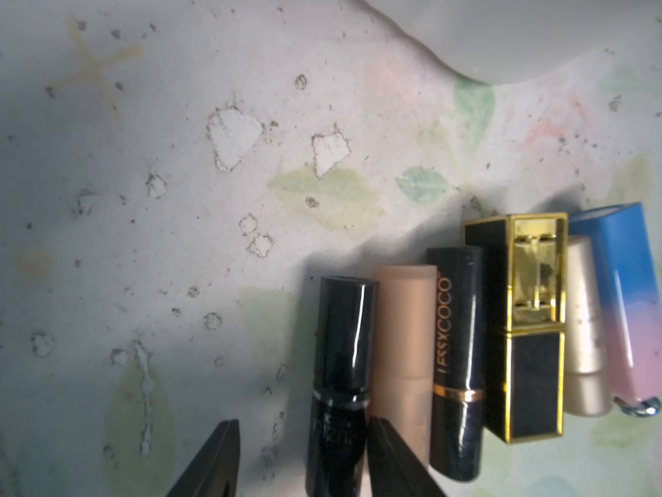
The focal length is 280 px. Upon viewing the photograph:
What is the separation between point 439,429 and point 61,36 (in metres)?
0.18

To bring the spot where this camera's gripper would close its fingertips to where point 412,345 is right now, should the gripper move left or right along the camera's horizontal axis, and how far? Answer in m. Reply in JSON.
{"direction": "right", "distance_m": 0.037}

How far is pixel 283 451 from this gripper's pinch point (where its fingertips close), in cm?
2.1

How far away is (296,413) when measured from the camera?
0.336 feet

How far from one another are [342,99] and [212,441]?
114 millimetres

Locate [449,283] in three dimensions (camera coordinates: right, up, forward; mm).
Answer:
(41, -12, 102)

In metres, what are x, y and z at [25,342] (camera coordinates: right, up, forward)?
(-0.103, -0.029, 0.081)

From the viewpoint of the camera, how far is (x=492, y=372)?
104mm

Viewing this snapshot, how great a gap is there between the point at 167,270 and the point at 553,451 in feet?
0.59

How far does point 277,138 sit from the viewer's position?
0.331 ft

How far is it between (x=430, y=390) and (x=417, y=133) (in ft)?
0.29

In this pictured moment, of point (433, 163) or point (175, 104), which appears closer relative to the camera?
point (175, 104)

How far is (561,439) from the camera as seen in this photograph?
133 mm

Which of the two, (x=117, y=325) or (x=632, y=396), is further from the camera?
(x=632, y=396)

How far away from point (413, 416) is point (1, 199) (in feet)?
0.50

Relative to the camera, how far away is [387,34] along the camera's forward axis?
0.11 m

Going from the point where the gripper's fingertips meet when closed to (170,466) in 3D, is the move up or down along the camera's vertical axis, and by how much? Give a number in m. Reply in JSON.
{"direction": "down", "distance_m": 0.018}

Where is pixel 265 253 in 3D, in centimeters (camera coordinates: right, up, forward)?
(-2.4, -0.2, 10.0)

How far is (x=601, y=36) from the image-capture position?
5.18 inches

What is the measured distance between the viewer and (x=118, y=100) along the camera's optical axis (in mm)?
89

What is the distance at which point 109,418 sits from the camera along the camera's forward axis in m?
0.09

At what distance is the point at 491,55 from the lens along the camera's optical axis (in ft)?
0.39

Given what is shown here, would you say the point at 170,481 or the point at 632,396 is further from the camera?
the point at 632,396

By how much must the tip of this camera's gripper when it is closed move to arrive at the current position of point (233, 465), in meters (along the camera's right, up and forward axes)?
(-0.020, -0.007, -0.011)

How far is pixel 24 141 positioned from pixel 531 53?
18.6 centimetres
